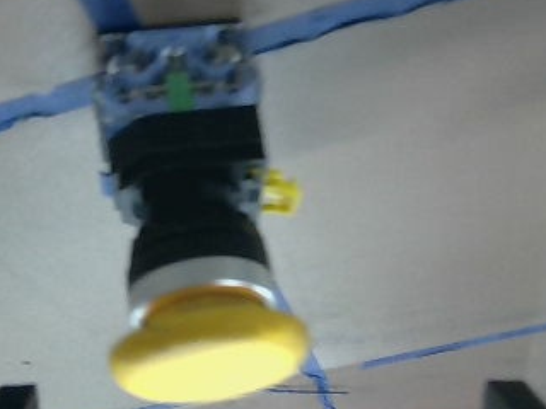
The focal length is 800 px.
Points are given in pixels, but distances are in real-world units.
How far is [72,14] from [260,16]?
44 millimetres

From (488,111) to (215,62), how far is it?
9.1 centimetres

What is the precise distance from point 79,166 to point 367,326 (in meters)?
0.167

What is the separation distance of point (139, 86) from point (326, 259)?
5.14 inches

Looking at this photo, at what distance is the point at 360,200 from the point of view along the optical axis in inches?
10.20

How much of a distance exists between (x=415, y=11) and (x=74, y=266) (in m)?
0.145

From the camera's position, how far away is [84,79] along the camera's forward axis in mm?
196

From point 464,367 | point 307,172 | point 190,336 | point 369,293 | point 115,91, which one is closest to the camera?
point 190,336

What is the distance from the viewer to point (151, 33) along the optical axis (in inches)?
6.90

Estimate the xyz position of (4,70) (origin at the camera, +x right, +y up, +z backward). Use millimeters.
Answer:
(-65, 32, -188)

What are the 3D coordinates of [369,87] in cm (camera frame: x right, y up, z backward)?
(2.5, 3.1, -21.4)

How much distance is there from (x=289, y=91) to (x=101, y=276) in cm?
11.3

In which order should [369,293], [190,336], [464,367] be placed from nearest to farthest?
[190,336], [369,293], [464,367]

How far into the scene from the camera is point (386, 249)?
0.292 metres

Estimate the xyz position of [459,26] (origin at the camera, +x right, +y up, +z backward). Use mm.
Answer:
(46, 44, -202)

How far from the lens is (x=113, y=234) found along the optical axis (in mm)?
259

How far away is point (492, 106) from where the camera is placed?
23.0 centimetres

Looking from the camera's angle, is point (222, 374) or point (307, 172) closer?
point (222, 374)

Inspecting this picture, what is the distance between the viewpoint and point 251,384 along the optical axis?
0.174 meters

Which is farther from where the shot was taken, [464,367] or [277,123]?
[464,367]

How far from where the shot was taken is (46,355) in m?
0.328

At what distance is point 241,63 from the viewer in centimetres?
18.1

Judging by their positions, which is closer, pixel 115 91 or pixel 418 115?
pixel 115 91
